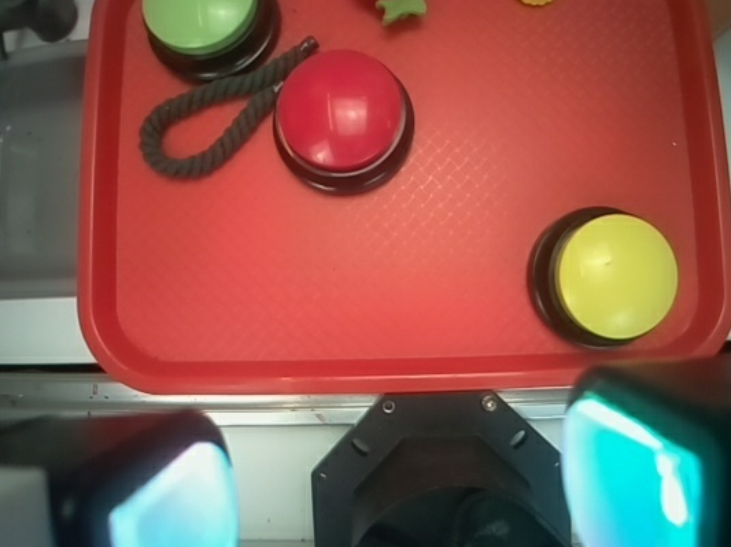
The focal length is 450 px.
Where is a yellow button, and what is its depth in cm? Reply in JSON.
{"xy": [616, 278], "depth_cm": 25.2}
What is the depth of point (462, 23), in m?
0.29
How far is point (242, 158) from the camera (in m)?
0.29
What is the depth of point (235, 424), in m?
0.28
